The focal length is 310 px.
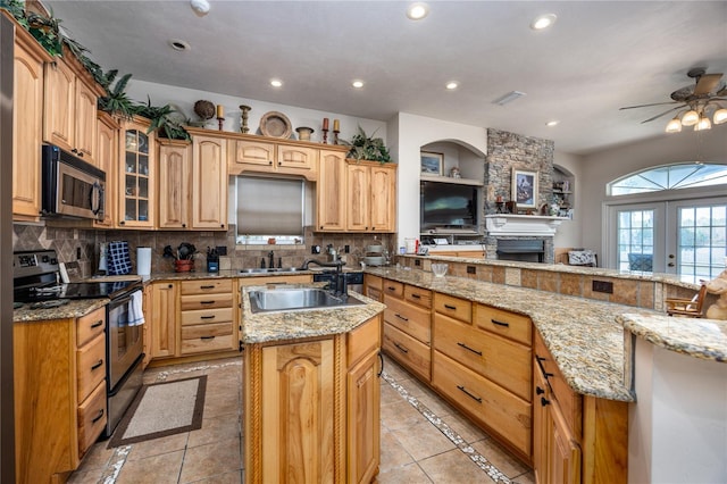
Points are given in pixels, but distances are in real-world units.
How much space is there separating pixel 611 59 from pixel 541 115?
1.47m

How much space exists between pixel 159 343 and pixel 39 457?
5.02 ft

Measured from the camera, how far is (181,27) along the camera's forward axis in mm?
2584

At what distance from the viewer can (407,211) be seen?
175 inches

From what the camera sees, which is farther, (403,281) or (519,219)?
(519,219)

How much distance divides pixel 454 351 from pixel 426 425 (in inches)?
21.2

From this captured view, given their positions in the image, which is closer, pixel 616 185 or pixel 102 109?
pixel 102 109

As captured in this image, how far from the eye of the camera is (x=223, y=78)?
3420mm

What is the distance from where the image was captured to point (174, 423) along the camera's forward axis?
7.13 feet

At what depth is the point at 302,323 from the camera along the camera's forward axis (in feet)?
4.41

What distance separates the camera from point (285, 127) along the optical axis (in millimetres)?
3939

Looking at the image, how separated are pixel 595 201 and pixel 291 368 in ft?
24.5

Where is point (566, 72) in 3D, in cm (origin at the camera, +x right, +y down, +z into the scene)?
(214, -179, 328)

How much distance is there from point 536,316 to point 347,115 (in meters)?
3.79

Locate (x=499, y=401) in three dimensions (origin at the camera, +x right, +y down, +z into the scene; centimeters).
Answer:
(82, 96, 187)

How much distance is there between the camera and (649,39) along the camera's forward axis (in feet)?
8.94

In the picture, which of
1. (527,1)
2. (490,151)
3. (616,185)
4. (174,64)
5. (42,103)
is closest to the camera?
(42,103)

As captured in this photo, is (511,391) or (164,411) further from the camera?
(164,411)

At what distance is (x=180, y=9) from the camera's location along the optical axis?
7.76ft

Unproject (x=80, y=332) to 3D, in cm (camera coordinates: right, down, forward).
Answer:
(-151, 48, 166)

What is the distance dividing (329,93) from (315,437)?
3.63 metres

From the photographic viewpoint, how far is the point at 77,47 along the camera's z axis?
2.11m

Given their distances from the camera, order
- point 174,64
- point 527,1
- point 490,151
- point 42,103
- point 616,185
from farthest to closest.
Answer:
point 616,185 > point 490,151 > point 174,64 > point 527,1 > point 42,103
